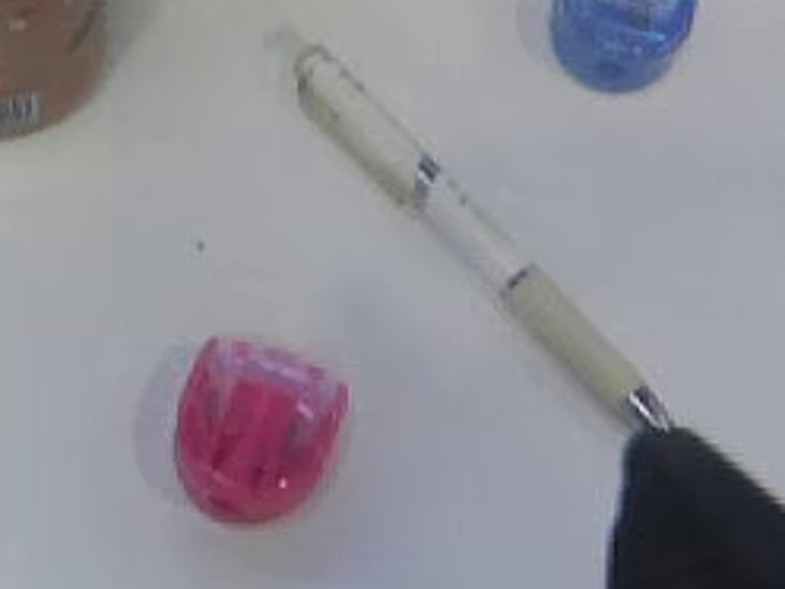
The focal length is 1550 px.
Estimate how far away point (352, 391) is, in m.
0.38
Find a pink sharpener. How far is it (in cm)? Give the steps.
Position in the image: (251, 425)
Edge pixels: (231, 523), (280, 349)
Span in pixels = √((280 − 231)² + (523 − 349)²) = 181 px
Real span ≈ 4.2 cm
Distance = focal length × real span / span in pixels = 1550 × 4.2 / 181 = 36.0 cm
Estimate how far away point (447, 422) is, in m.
0.37
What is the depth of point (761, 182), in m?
0.41
